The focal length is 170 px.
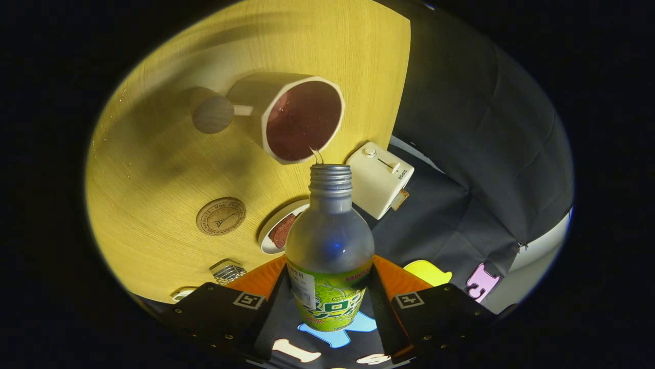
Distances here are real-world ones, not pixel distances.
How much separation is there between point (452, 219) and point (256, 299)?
89.3cm

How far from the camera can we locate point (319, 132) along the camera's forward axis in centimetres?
15.8

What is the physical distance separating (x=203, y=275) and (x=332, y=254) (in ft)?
1.35

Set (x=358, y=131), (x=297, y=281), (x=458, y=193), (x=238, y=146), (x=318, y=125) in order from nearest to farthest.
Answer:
(x=297, y=281), (x=318, y=125), (x=238, y=146), (x=358, y=131), (x=458, y=193)

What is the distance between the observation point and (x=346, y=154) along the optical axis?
17.15 inches

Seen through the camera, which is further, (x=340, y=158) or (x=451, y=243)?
(x=451, y=243)

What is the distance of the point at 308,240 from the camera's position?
0.09 metres

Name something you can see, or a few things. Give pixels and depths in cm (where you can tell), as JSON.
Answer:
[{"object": "small white dish", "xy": [270, 230]}, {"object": "white toaster", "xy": [380, 179], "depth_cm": 39.1}, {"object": "cup", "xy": [296, 118], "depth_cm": 16.9}, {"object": "round cork coaster", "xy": [220, 216], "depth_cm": 23.0}, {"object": "bottle", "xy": [330, 241], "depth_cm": 9.2}, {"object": "counter", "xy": [153, 169]}]

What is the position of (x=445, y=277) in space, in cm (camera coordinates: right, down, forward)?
(52.5, 45.6, 53.8)

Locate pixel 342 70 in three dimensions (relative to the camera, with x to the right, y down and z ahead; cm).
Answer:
(2.0, -25.3, 23.1)

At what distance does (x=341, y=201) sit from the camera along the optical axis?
9.9 centimetres

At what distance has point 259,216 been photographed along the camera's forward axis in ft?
1.03

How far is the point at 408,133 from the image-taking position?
2.699 feet

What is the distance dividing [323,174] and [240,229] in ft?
0.92

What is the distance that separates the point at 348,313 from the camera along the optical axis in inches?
4.32

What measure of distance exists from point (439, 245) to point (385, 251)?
0.28m

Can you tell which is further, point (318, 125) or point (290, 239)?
point (318, 125)

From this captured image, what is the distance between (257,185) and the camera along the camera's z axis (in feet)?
0.86
